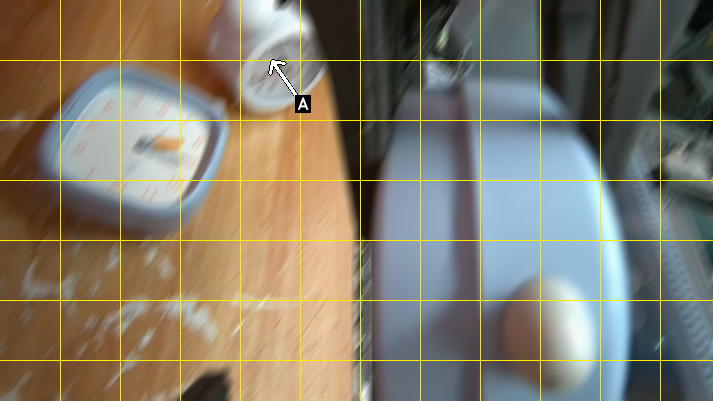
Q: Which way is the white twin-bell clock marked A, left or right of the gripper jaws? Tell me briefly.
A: Left, that's it.
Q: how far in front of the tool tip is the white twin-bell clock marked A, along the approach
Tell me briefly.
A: 0.248 m more.
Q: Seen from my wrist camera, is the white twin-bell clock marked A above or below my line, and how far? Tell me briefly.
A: 0.007 m up.
